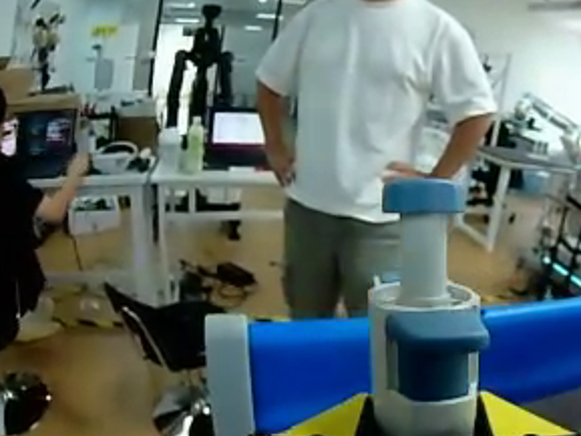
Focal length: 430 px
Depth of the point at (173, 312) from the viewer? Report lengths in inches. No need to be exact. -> 55 inches
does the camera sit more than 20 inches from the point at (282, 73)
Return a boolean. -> true
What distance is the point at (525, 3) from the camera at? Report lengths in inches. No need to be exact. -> 168 inches
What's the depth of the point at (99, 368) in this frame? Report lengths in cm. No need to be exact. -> 165 centimetres
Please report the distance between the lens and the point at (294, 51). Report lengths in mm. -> 1133 millimetres
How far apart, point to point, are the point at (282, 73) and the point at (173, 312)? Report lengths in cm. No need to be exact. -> 83 centimetres
